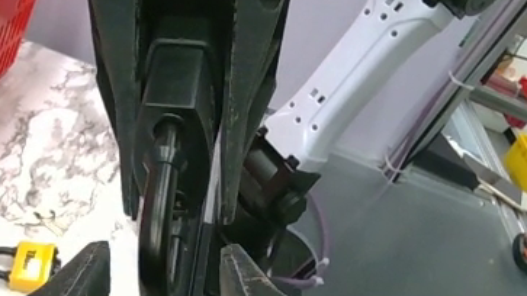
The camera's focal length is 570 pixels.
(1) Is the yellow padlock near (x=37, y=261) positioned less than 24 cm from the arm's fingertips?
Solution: No
